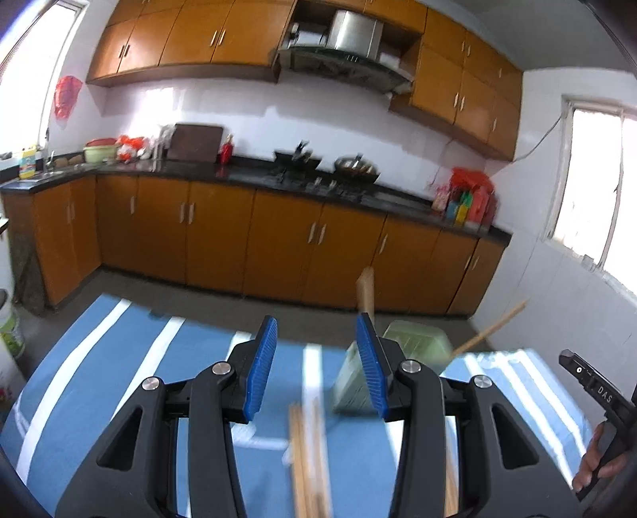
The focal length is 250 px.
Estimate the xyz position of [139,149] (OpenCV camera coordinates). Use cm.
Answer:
(-139.4, -85.5, 141.2)

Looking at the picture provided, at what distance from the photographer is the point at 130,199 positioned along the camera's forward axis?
1.144 metres

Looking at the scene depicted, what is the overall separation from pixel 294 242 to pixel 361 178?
594 mm

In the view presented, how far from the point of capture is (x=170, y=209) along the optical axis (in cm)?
121.7

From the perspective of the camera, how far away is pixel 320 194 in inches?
51.48

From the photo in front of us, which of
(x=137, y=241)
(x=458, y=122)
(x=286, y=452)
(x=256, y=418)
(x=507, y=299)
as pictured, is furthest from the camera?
(x=507, y=299)

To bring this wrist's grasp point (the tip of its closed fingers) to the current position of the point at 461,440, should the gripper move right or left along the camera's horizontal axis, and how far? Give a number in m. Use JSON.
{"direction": "right", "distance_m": 0.049}

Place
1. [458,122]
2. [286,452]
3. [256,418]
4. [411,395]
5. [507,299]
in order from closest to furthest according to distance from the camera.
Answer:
[411,395] → [286,452] → [256,418] → [458,122] → [507,299]

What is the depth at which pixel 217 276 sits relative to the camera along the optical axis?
1.437m

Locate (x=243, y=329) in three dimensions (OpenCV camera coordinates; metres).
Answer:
(-0.414, 0.396, 1.300)

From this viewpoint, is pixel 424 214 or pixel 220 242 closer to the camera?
pixel 220 242

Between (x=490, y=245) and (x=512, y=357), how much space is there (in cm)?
136.2

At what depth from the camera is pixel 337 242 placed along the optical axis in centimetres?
142.9

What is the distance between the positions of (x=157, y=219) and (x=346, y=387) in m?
1.423

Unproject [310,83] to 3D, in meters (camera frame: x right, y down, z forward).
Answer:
(-0.054, -1.302, 1.492)

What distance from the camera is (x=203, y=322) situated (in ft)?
4.093

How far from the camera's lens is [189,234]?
1.297m

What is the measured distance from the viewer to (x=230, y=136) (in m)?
1.551

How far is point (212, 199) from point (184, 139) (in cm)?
75.1

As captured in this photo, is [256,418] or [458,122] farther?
[458,122]

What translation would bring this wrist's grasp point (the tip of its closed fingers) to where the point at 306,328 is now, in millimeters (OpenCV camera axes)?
(-68, 386, 1307)

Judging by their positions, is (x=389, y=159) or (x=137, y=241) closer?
(x=137, y=241)

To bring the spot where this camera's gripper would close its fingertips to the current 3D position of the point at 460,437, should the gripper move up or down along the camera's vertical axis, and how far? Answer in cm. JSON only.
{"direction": "down", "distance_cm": 2.6}

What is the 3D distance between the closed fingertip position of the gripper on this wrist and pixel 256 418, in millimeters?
252

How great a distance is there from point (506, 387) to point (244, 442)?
0.571 meters

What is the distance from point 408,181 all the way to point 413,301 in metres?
0.976

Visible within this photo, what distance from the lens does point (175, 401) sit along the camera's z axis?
62 mm
